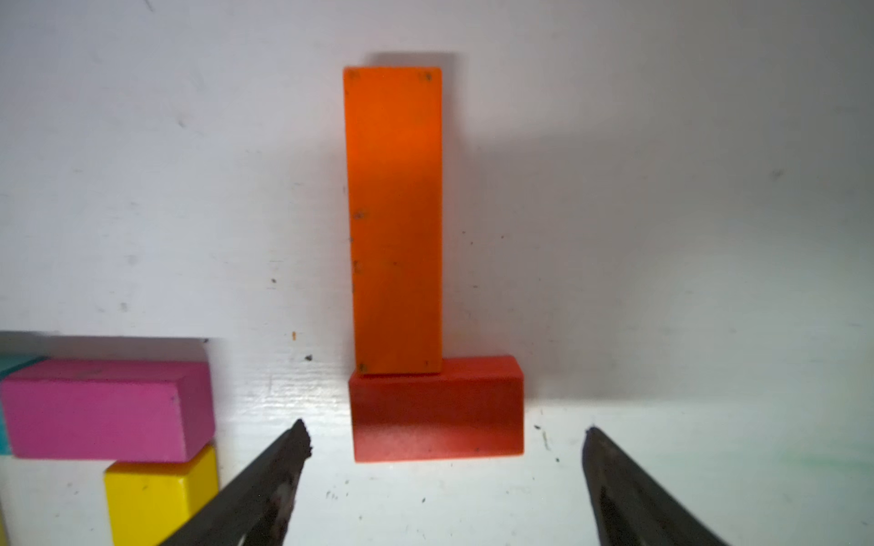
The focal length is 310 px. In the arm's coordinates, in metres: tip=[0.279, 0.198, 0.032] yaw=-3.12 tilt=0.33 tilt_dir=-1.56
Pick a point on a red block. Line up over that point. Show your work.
Red block: at (437, 409)
Spot straight below the gripper: (437, 421)
Offset right in the image ≈ 0.000 m
Offset up in the image ≈ 0.004 m
Image right, in the arm's axes = (cos(yaw), sin(yaw)) = (cos(-3.12), sin(-3.12)) = (-1.000, -0.022)
Image up, in the arm's axes = (-sin(yaw), cos(yaw)) = (0.022, -1.000)
Move = offset right × image right + offset up × image up = 0.000 × (-1.000, -0.022) + 0.004 × (0.022, -1.000) = (0.000, -0.004) m
Goal = tip + move = (0.279, 0.198) + (0.000, -0.004) = (0.279, 0.194) m
Length of the move = √(0.000² + (-0.004)²) = 0.004 m
Lined up to begin with (within 0.02 m)? 0.004 < 0.02, so yes
